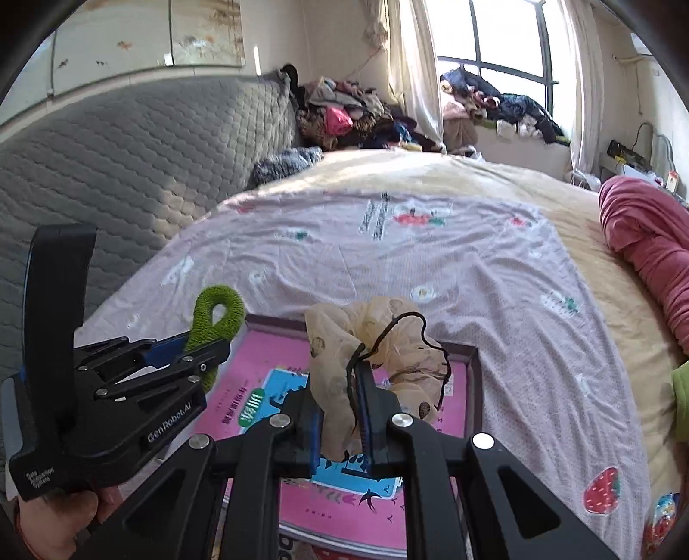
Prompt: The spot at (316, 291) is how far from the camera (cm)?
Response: 39.4 centimeters

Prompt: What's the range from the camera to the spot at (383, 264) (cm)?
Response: 43.1 centimeters

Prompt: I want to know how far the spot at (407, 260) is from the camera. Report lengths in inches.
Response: 17.0 inches

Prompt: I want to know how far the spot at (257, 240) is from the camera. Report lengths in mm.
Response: 543 millimeters

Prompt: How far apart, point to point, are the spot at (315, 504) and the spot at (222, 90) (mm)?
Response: 1352 millimeters

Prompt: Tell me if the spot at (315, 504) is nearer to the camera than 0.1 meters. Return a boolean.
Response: False

